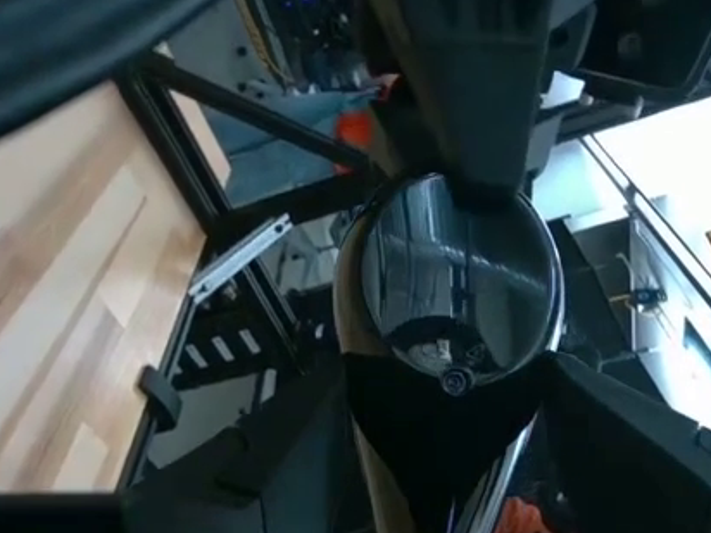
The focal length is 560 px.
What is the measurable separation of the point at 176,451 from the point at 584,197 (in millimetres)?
3705

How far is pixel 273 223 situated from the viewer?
0.691 m

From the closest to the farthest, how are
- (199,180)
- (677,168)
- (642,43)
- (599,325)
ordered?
(642,43) → (199,180) → (599,325) → (677,168)

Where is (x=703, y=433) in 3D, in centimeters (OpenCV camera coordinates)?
(4.5, 2.2, 6.8)

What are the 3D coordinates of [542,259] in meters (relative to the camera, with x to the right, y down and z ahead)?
(0.036, -0.001, 0.106)

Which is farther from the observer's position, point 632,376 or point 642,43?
point 632,376

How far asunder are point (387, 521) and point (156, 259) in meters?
0.535

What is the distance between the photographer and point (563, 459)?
0.091 meters

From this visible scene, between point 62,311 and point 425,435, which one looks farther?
point 62,311

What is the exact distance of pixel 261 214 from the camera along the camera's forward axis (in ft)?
2.322

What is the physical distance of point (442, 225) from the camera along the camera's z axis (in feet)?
0.360

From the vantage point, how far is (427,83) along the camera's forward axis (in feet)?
0.371

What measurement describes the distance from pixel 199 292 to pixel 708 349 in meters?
4.188

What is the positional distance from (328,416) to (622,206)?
4.139 metres

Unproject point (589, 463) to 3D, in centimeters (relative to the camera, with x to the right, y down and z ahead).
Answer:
(3.6, 3.0, 8.2)

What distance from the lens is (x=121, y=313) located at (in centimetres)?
50.6

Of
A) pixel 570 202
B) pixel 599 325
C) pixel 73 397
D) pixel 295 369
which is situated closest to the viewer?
pixel 73 397

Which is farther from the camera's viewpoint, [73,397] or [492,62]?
[73,397]

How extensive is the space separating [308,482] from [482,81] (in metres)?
0.083

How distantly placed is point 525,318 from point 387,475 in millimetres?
38

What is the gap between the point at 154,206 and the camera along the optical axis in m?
0.619

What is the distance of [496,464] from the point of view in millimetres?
98

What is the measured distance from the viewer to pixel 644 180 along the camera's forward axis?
349.0 cm
